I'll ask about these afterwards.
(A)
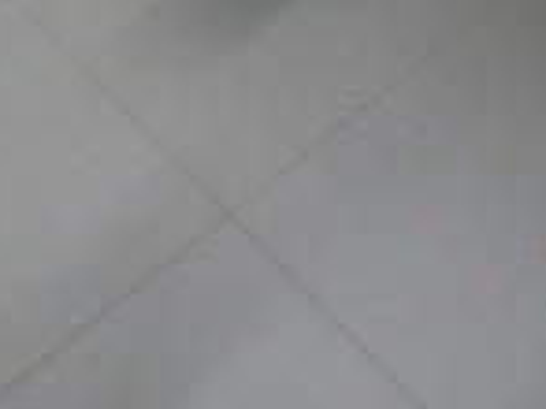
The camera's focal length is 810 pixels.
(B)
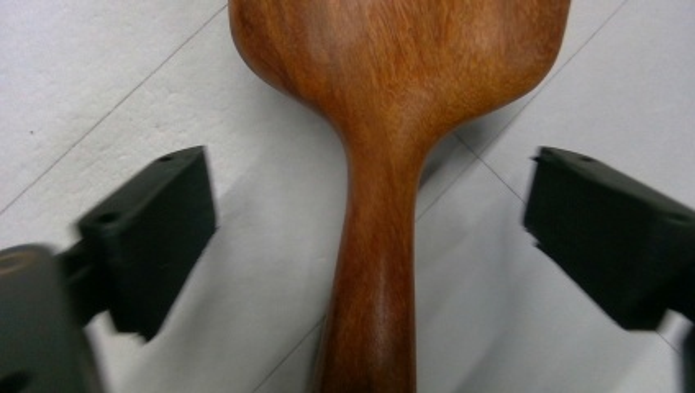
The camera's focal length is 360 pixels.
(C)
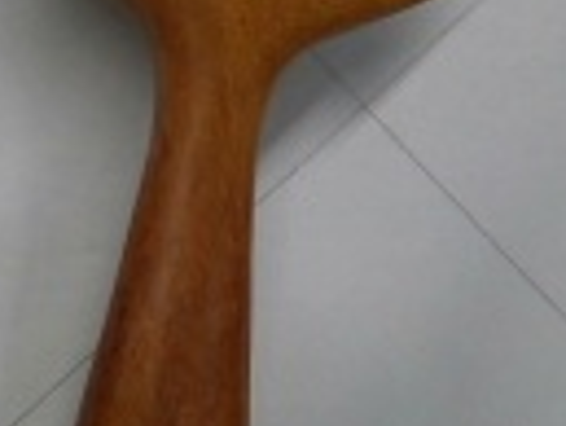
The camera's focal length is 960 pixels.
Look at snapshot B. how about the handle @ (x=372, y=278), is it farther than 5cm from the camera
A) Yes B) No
A
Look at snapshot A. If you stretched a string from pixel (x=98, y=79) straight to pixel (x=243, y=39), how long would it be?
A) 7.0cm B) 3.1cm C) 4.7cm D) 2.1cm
C
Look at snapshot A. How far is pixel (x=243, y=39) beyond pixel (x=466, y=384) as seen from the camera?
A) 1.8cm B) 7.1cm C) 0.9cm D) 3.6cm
D
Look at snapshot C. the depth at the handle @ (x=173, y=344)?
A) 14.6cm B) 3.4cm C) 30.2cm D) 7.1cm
A
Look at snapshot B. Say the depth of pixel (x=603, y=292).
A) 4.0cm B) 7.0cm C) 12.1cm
B
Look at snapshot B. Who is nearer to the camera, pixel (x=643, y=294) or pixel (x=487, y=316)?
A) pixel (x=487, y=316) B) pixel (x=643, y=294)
B
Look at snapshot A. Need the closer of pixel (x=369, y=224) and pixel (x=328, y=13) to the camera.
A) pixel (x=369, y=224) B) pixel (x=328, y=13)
A
